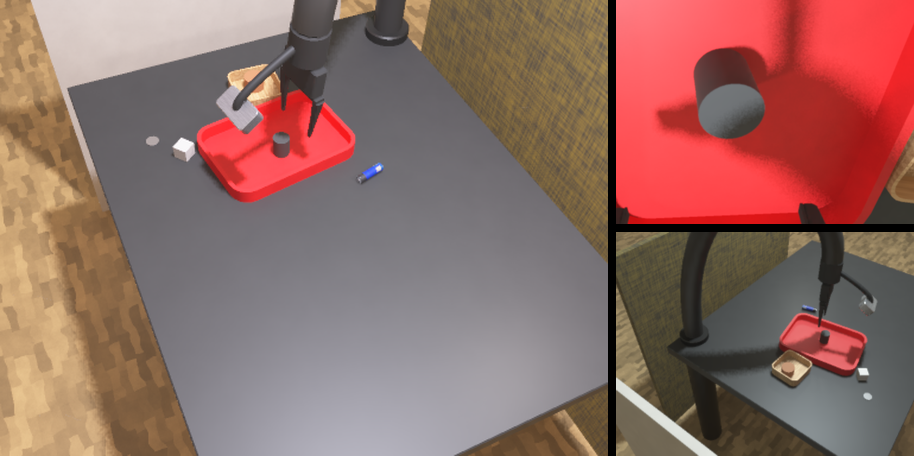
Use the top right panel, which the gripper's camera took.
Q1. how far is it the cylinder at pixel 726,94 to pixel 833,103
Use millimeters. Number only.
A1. 84

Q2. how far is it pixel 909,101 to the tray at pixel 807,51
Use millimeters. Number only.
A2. 59

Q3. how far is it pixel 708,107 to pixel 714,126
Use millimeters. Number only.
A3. 11

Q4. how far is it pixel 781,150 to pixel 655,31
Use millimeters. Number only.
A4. 108

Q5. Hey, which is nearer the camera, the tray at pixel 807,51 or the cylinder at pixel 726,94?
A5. cylinder

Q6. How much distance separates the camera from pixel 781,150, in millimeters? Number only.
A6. 215

